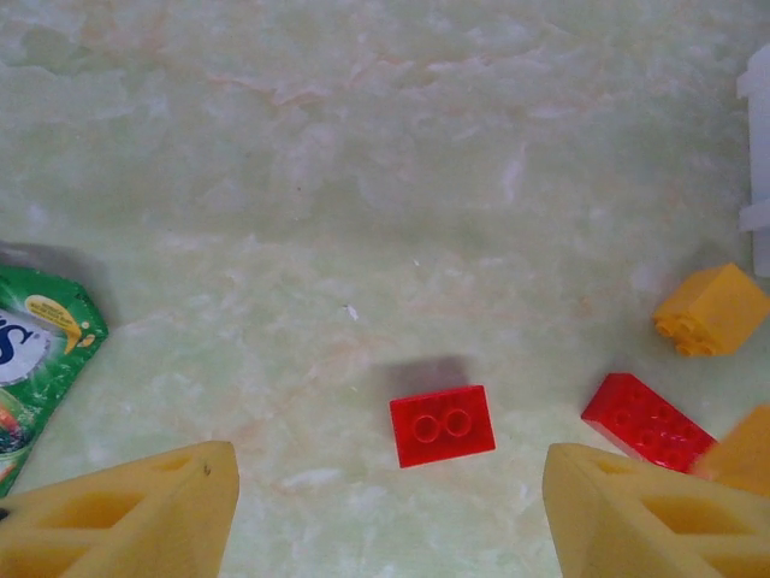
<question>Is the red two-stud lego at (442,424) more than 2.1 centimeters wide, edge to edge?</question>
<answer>yes</answer>
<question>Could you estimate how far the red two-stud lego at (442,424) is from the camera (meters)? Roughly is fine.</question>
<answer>I'd say 0.23 meters.</answer>
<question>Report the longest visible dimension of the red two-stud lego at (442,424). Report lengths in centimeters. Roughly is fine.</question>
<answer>It measures roughly 5 centimeters.</answer>
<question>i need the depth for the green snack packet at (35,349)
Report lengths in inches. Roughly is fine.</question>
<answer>Its depth is about 9 inches.</answer>
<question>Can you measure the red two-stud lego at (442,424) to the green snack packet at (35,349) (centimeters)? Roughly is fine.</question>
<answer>I get 20 centimeters.</answer>
